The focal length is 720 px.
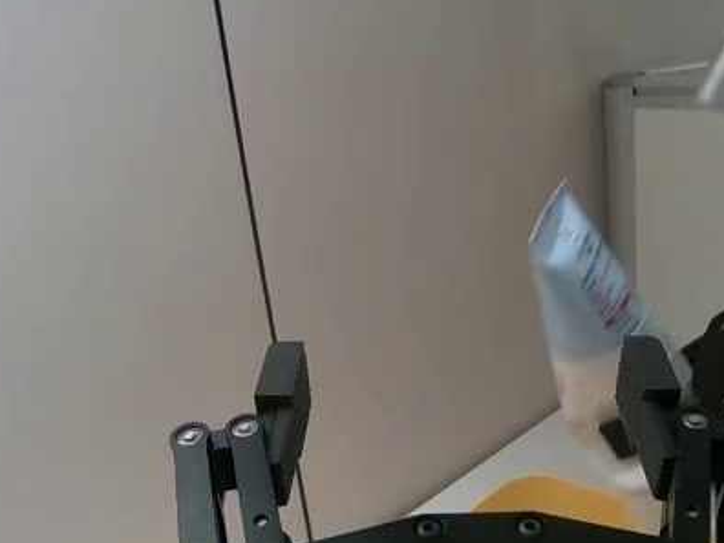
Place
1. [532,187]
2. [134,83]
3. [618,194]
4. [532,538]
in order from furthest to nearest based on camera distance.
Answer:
1. [618,194]
2. [532,187]
3. [134,83]
4. [532,538]

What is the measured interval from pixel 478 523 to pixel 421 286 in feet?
1.686

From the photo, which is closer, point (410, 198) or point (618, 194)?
point (410, 198)

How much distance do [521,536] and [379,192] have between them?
476mm

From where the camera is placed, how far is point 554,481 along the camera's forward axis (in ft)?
1.576

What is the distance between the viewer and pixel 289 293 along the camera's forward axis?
1.775ft

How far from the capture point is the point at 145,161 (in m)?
0.452

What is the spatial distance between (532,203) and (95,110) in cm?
43.7

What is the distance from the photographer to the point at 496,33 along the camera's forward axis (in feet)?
2.101

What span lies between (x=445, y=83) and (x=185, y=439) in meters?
0.504

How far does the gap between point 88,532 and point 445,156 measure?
1.286 ft

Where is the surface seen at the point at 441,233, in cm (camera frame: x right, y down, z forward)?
(7.2, -3.4, 64.0)

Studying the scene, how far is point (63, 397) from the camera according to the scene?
436 mm

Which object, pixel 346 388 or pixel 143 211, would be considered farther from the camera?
pixel 346 388

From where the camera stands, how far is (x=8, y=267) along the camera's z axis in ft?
1.345

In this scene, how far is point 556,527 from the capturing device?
12.1cm

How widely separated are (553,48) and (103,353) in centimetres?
50.1

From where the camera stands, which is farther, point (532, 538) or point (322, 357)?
point (322, 357)

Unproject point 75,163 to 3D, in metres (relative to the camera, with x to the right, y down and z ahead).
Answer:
(-0.161, -0.061, 0.426)

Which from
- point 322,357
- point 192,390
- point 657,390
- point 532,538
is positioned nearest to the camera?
point 532,538

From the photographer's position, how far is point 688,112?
0.699 metres

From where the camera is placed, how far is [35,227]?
417mm

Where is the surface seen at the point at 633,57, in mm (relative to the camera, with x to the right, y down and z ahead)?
(308, -244, 790)
